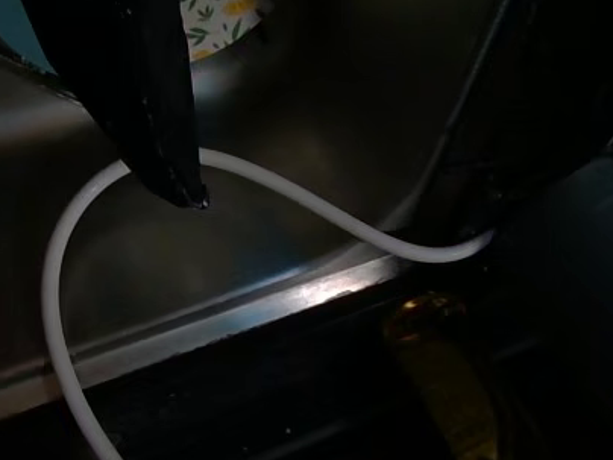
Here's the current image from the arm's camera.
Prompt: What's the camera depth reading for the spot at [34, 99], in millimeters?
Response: 425

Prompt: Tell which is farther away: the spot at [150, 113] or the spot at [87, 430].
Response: spot at [87, 430]

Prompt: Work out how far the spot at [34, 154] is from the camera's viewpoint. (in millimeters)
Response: 434

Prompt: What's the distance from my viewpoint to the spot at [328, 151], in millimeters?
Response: 428

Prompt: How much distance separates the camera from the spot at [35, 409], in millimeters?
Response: 367

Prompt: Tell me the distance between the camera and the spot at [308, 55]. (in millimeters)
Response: 446

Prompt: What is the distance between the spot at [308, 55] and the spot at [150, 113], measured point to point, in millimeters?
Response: 379

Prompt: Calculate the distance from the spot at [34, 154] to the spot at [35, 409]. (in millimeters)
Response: 181

